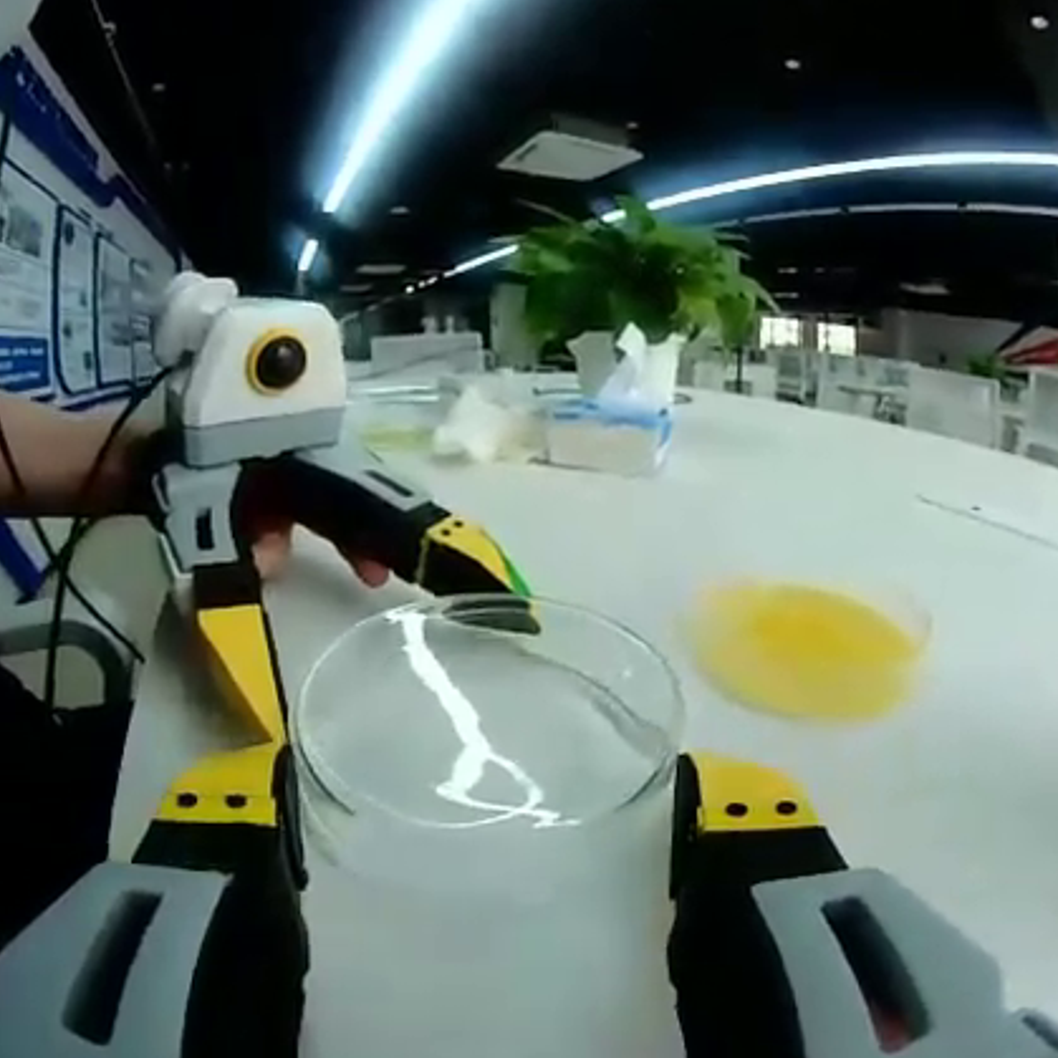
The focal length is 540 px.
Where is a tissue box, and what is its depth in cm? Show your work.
Position in the image: (594, 435)
Edge pixels: (546, 429), (668, 445)
Apparent span = √((668 − 546)² + (445 − 429)²) = 123 px
Real span ≈ 10.9 cm
Depth = focal length × real span ÷ apparent span = 540 × 10.9 ÷ 123 = 47.9 cm
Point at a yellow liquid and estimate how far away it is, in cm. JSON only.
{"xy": [796, 650], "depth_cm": 18.1}
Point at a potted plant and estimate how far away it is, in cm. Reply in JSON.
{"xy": [630, 266], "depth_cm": 59.0}
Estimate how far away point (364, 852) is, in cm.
10.0
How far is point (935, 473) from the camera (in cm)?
46.5
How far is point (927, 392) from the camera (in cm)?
195.4
